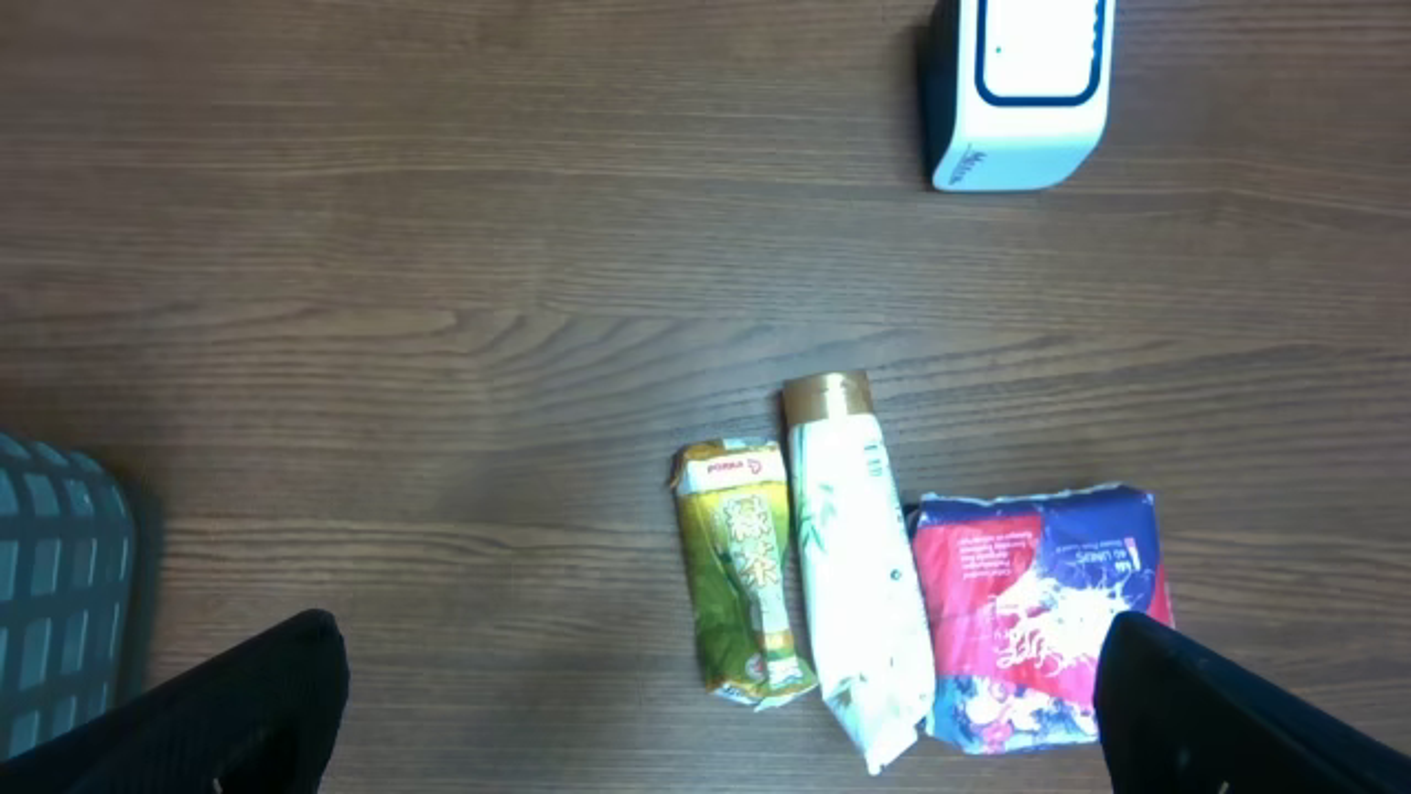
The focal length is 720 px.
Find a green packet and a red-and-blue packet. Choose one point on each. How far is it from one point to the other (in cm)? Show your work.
Green packet: at (728, 481), depth ≈ 37.1 cm
Red-and-blue packet: at (1037, 563), depth ≈ 36.1 cm
Difference in the image plane ≈ 16.1 cm
Depth difference = 37.1 - 36.1 = 1.0 cm
Distance = sqrt(difference in the image plane^2 + depth difference^2) = sqrt(16.1^2 + 1.0^2) = 16.1 cm
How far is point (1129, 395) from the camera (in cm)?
44.3
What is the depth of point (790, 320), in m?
0.434
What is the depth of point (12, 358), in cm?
39.7
